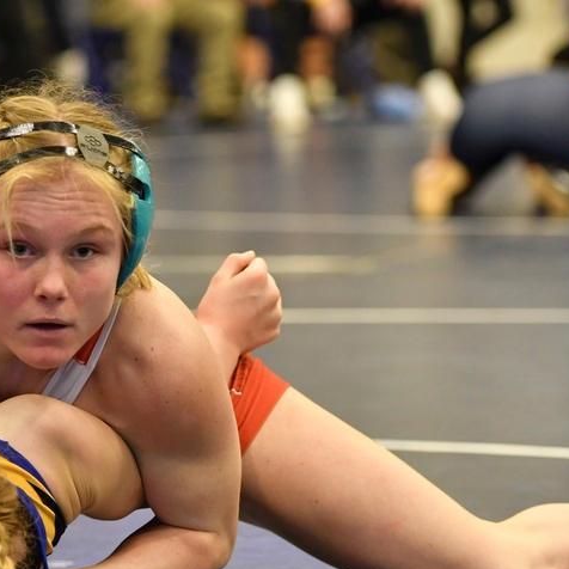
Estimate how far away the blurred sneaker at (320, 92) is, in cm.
1923.4
